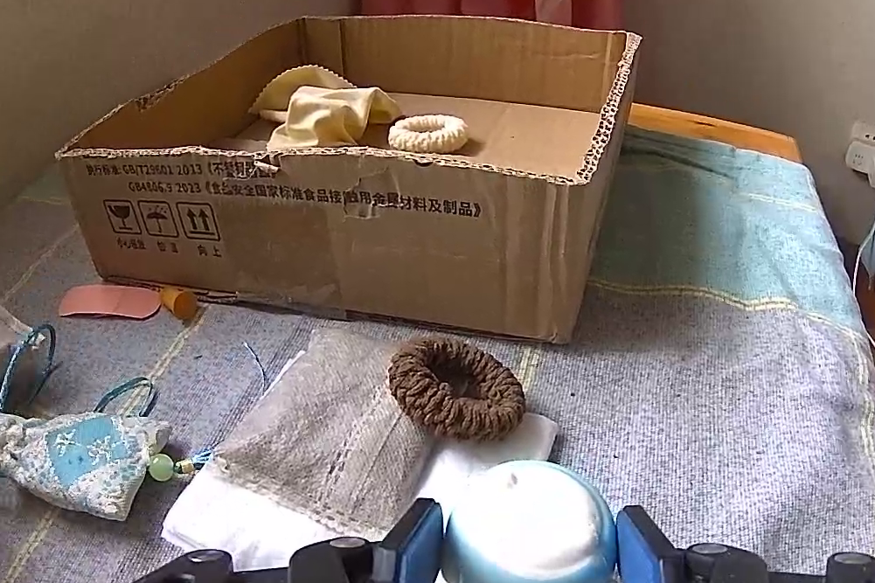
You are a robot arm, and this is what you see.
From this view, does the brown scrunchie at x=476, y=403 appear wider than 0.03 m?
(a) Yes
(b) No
a
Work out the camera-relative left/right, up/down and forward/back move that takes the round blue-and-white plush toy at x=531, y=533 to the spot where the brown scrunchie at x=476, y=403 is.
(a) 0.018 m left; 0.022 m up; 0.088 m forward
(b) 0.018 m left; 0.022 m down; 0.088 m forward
a
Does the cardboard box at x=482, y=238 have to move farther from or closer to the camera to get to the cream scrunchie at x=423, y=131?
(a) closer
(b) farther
b
